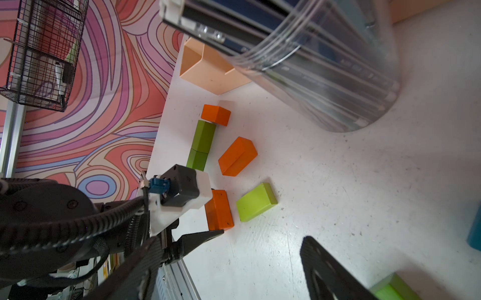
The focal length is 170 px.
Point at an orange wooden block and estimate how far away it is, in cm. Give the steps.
Pixel: (218, 209)
Opposite edges: (205, 212), (229, 208)
Size in pixels = √((229 - 205)² + (212 - 208)²) = 24 px
Physical size ≈ 4.0 cm
Depth = focal length · physical size / size in pixels = 170 · 4.0 / 24 = 28.3 cm
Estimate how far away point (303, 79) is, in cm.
10.5
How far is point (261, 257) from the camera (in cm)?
22.9
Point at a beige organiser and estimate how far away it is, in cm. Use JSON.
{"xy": [206, 70], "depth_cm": 27.8}
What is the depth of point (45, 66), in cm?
44.4
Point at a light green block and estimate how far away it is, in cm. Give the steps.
Pixel: (258, 200)
Opposite edges: (249, 192), (261, 213)
Size in pixels = √((261 - 249)² + (213 - 192)²) = 24 px
Physical size ≈ 3.2 cm
Depth = focal length · physical size / size in pixels = 170 · 3.2 / 24 = 22.7 cm
